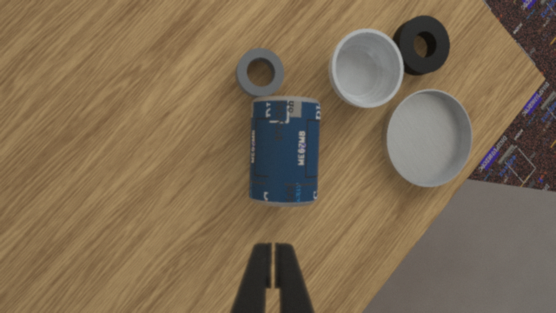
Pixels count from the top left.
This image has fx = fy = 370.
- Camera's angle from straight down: 14°
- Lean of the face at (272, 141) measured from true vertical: 56°
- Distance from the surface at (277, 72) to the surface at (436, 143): 23 centimeters
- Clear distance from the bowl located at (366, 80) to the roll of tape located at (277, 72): 5 centimeters
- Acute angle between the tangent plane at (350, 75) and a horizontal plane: 0°
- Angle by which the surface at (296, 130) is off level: 3°
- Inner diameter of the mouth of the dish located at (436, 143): 12 centimeters
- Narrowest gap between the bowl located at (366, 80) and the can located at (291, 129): 3 centimeters
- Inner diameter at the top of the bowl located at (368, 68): 8 centimeters
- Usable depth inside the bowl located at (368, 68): 3 centimeters
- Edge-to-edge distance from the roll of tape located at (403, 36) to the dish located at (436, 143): 2 centimeters
